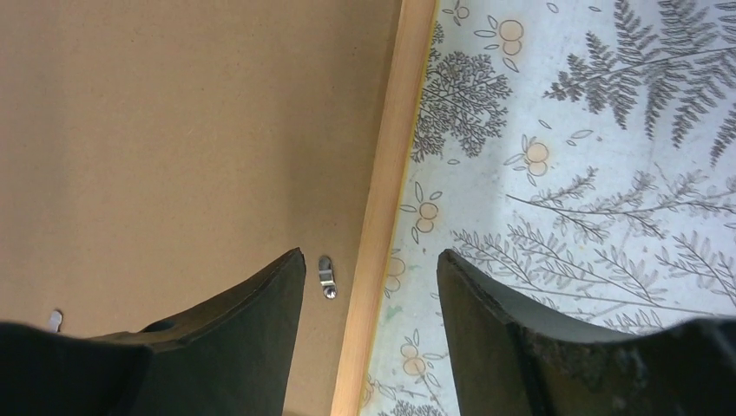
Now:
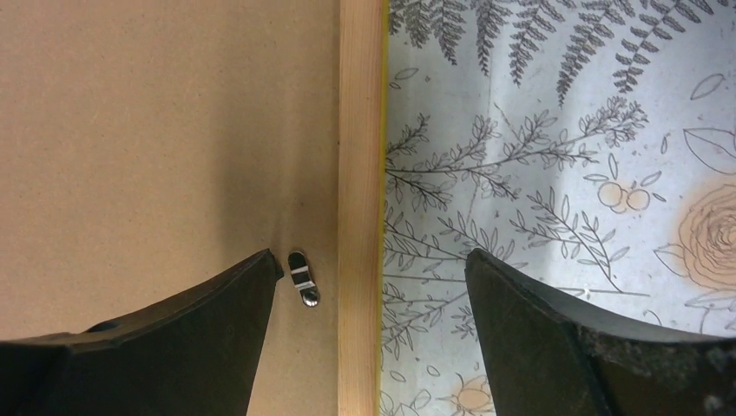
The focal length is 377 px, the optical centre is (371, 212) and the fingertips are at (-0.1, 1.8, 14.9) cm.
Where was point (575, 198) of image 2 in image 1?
[715, 241]
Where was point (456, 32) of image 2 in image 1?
[628, 103]
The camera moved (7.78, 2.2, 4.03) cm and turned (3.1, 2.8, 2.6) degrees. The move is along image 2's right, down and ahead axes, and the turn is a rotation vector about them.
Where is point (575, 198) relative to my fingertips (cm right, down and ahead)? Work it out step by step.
Match in image 1: (715, 241)
Lens distortion: small
With the camera's turn undone = (715, 241) rotated by (-3.1, -2.8, -2.6) degrees = (685, 245)
Shift in x = 685 - 575 = 110 px
Pixels from centre = 685 - 371 = 314 px
Depth = (focal length * move right - pixels from centre * move ahead) / shift = (377 * 7.78 - 314 * 4.03) / 110 = (2933.06 - 1265.42) / 110 = 1667.64 / 110 = 15.2 cm
Right of the camera = (x - centre x) * depth / focal length = (575 - 371) * 15.2 / 377 = 8.2 cm
Down from the camera = (y - centre y) * depth / focal length = (198 - 212) * 15.2 / 377 = -0.6 cm
From the fingertips = (right, down, depth) - fingertips = (8.2, -0.6, 15.2) - (-0.1, 1.8, 14.9) = (8.3, -2.4, 0.3) cm
Between the fingers? no
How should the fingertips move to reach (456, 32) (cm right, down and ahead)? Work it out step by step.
Match in image 1: (628, 103)
Lens distortion: small
With the camera's turn undone = (628, 103) rotated by (-3.1, -2.8, -2.6) degrees = (594, 117)
Shift in x = 594 - 456 = 138 px
Pixels from centre = 594 - 371 = 223 px
Depth = (focal length * move right - pixels from centre * move ahead) / shift = (377 * 7.78 - 223 * 4.03) / 138 = (2933.06 - 898.69) / 138 = 2034.37 / 138 = 14.7 cm
Right of the camera = (x - centre x) * depth / focal length = (456 - 371) * 14.7 / 377 = 3.3 cm
Down from the camera = (y - centre y) * depth / focal length = (32 - 212) * 14.7 / 377 = -7.0 cm
From the fingertips = (right, down, depth) - fingertips = (3.3, -7.0, 14.7) - (-0.1, 1.8, 14.9) = (3.4, -8.8, -0.2) cm
Between the fingers? no
